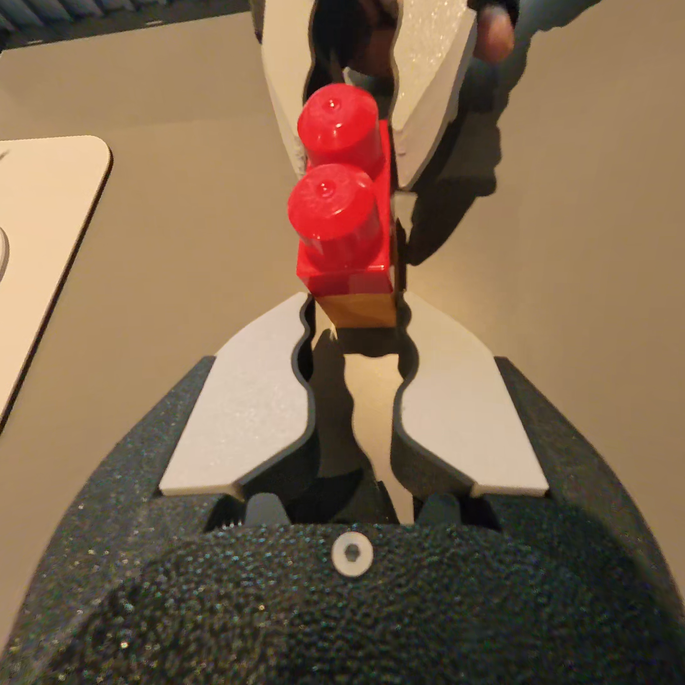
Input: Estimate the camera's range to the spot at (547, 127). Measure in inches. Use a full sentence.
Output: The estimated depth of the spot at (547, 127) from the camera is 6.7 in.
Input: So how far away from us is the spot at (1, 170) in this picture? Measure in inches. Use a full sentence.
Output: The depth of the spot at (1, 170) is 9.8 in.
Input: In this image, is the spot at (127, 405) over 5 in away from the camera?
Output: Yes.
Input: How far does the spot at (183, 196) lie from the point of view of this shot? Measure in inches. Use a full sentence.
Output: The image puts the spot at (183, 196) at a depth of 8.3 in.
